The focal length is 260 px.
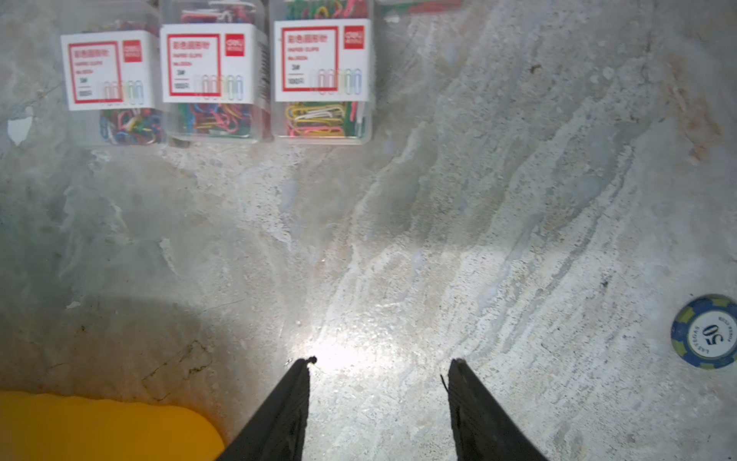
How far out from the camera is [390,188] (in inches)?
6.12

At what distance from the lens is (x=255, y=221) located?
0.16 metres

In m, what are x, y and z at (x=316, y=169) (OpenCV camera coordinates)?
(-0.036, -0.033, 0.158)

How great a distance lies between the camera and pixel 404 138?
152 millimetres

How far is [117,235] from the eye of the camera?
0.563 ft

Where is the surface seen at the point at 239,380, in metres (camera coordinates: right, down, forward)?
(-0.092, 0.096, 0.176)

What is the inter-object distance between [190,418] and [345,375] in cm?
10.0

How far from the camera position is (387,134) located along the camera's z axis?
152mm

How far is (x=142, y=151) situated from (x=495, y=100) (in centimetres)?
21.7

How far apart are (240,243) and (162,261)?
0.06 m

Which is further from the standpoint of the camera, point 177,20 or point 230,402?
point 230,402

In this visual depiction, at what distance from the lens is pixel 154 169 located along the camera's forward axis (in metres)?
0.17

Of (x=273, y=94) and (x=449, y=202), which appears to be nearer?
(x=273, y=94)

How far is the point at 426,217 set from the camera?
15.6cm

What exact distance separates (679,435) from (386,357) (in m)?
0.19

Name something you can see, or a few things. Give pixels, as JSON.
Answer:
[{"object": "blue poker chip", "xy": [706, 331]}]

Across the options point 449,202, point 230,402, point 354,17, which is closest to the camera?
point 354,17

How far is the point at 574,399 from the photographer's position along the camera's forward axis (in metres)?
0.16
